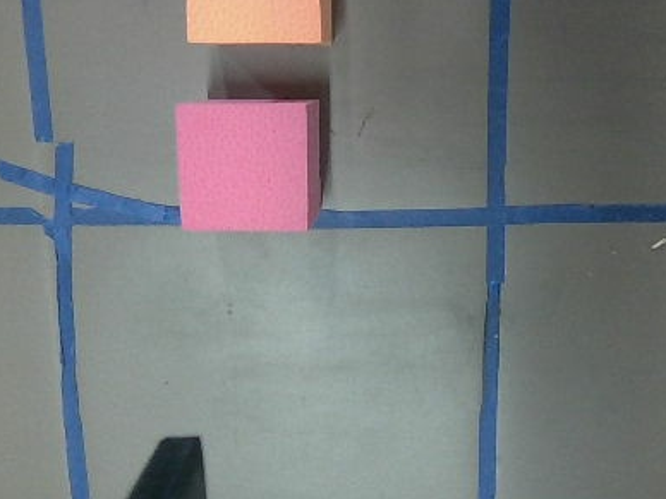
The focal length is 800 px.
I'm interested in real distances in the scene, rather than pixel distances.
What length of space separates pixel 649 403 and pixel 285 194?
0.798 feet

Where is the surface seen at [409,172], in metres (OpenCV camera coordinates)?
(0.041, -0.041, 0.427)

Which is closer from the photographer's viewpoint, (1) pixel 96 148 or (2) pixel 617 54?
(2) pixel 617 54

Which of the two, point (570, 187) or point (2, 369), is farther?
point (2, 369)

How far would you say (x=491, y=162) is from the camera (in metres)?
0.42

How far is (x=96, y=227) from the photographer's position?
1.472ft

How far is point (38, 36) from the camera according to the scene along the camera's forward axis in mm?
426

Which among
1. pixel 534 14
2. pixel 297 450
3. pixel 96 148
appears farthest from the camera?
pixel 297 450

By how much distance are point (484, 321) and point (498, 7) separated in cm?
16.8

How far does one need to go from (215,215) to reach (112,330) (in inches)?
4.84

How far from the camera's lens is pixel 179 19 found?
16.44 inches

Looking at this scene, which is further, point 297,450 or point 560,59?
point 297,450

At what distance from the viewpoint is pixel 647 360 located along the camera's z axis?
0.44m

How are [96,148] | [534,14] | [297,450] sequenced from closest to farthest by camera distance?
[534,14] → [96,148] → [297,450]

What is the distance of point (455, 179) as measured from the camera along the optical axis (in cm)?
42.6

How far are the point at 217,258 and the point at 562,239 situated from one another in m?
0.19

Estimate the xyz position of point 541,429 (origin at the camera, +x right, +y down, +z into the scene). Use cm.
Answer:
(12.0, 10.4, 45.7)

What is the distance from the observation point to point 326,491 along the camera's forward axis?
47.7cm

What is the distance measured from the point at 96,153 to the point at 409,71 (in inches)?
6.77

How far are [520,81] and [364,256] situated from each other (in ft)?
0.41

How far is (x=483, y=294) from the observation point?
0.44 metres

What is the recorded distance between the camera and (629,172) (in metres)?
0.42

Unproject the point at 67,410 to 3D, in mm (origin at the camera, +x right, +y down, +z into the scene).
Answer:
(-153, 94, 477)
